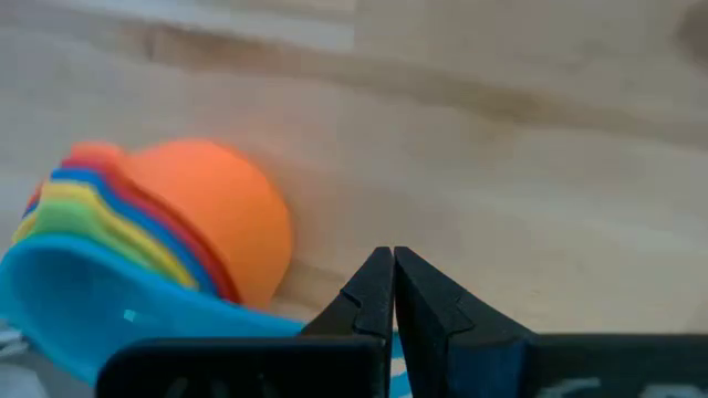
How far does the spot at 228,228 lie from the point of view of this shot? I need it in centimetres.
11.6 centimetres
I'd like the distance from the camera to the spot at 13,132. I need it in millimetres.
180 millimetres
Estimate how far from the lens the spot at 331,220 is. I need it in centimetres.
15.7 centimetres
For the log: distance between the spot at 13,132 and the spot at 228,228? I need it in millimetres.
154 millimetres
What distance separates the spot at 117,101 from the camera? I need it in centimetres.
15.7 centimetres
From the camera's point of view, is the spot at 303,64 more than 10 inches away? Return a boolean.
False
